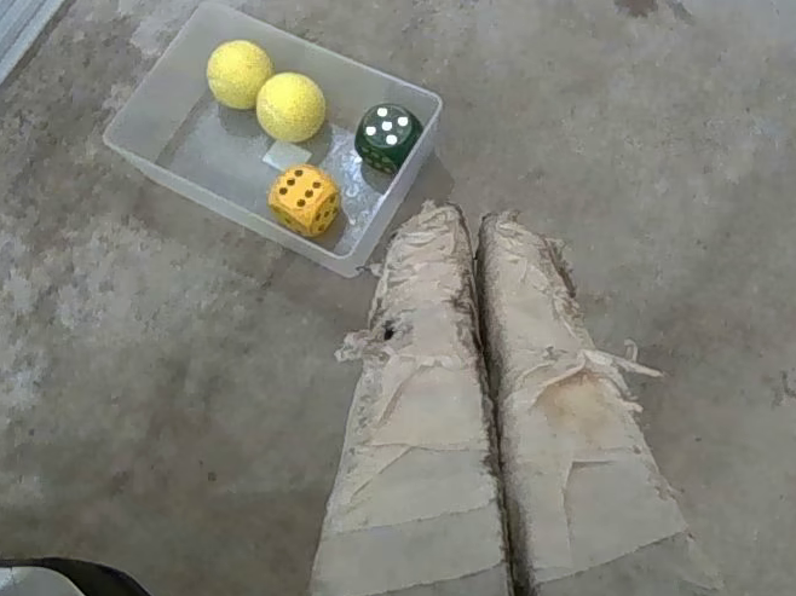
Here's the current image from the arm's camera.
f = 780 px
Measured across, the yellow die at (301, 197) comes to 6.2 cm.
